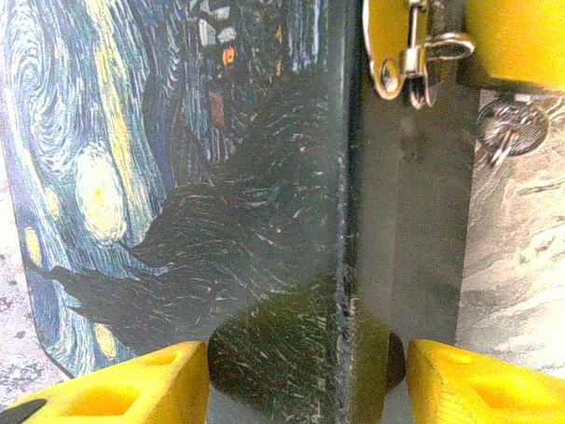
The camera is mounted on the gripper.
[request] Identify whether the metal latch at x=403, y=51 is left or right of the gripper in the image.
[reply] right
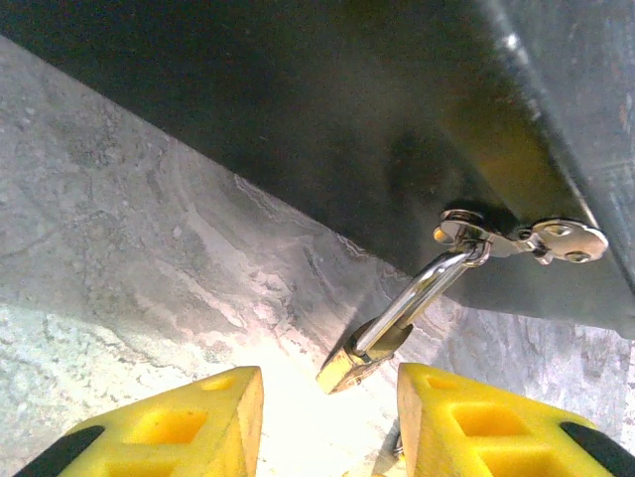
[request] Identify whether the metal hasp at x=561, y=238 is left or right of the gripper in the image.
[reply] right
